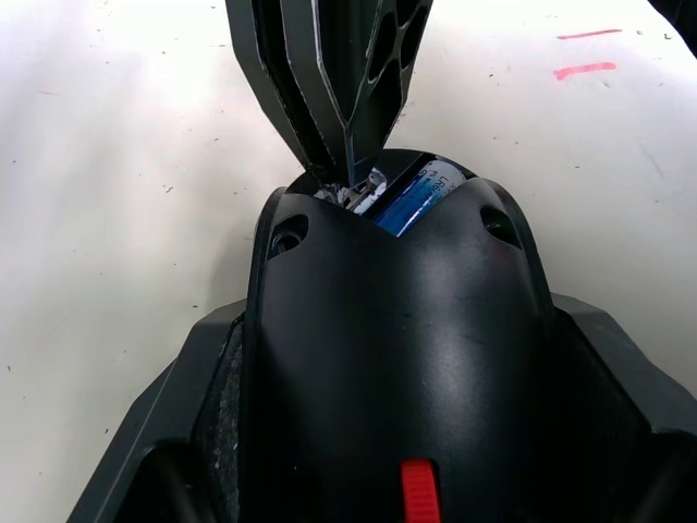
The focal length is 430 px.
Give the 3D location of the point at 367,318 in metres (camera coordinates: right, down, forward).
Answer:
(0.003, 0.010, 0.075)

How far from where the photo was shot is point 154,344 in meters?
0.102

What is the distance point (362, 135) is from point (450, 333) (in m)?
0.042

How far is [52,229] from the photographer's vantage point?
126mm

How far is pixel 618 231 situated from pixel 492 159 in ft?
0.125

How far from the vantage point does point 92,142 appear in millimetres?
145

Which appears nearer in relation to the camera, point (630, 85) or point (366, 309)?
point (366, 309)

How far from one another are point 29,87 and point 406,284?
7.16 inches

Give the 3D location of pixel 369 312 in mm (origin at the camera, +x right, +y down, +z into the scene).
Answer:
(3, 9, 76)

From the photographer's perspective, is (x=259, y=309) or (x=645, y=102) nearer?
(x=259, y=309)

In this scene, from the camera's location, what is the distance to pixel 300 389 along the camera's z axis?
0.070 metres

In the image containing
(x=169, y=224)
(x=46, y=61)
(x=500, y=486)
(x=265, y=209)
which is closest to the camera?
(x=500, y=486)

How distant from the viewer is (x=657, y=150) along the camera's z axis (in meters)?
0.119

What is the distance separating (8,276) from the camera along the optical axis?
0.119m

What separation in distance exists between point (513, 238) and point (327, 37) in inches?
2.04

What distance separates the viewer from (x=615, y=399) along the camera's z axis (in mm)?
60

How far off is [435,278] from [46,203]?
4.92 inches

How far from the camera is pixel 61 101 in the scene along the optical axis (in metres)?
0.160

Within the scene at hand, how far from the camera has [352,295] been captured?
3.02 inches

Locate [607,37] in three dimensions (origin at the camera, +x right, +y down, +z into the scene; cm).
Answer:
(9.1, -7.9, 14.8)

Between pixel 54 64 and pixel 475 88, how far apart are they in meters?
0.170

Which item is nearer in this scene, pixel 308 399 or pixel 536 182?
pixel 308 399

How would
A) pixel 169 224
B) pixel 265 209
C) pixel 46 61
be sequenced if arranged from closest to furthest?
pixel 265 209 → pixel 169 224 → pixel 46 61
